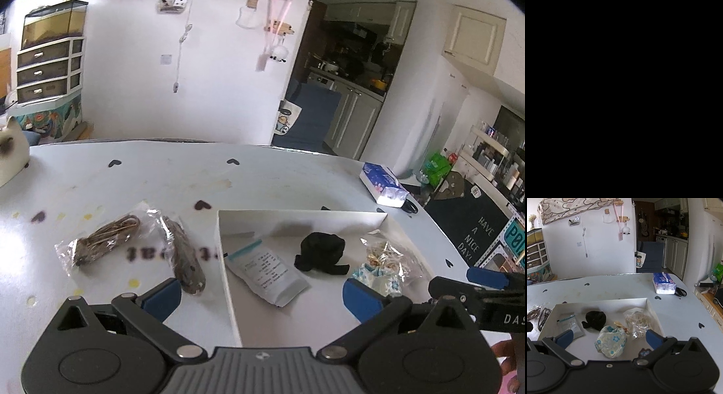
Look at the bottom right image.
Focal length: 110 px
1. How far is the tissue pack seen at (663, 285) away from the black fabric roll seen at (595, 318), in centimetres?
About 30.8 cm apart.
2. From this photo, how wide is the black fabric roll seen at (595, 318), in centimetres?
6.2 cm
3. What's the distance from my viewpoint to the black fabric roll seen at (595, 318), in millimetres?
Depth: 319 mm.
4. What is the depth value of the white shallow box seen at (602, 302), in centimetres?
Its depth is about 36.4 cm.
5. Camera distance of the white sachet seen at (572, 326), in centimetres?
Somewhere near 33.4 cm.
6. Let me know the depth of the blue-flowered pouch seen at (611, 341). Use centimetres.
That's 23.6 cm.
